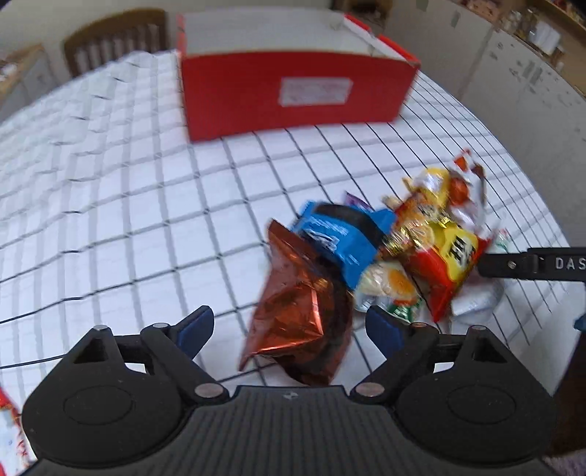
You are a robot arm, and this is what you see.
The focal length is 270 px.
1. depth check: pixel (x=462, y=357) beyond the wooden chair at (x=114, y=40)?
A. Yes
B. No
B
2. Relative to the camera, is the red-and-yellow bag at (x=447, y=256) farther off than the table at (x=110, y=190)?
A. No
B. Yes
A
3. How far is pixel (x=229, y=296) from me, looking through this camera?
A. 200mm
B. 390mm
A
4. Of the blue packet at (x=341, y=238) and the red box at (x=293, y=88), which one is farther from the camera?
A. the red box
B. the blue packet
A
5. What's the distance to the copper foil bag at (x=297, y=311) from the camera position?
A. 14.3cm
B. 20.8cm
A
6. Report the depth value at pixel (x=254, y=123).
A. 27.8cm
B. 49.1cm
A
